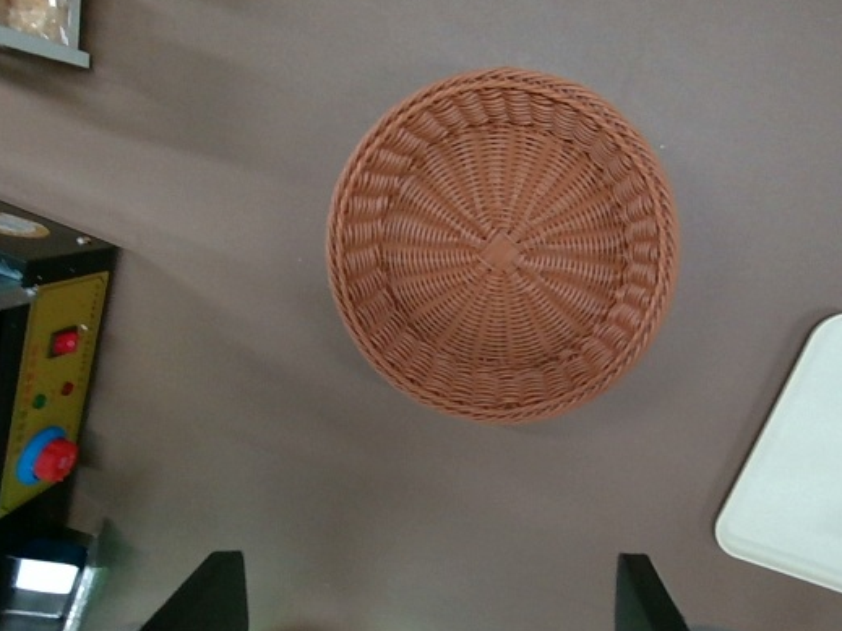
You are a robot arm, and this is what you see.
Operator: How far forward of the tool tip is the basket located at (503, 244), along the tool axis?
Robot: Close to 41.7 centimeters.
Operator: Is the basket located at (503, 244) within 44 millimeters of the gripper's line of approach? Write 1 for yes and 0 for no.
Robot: 0
